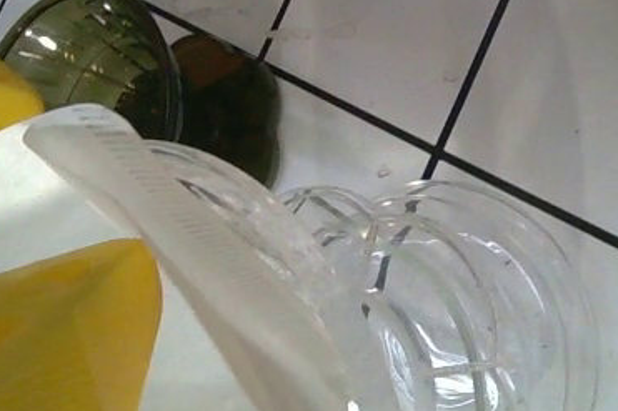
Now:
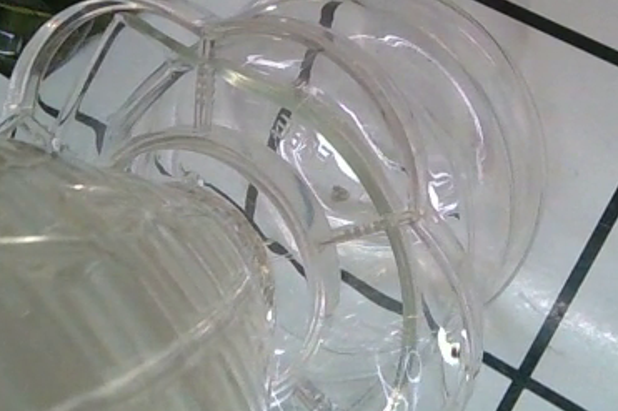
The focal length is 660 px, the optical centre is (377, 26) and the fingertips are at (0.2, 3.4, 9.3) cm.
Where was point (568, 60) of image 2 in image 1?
[611, 258]
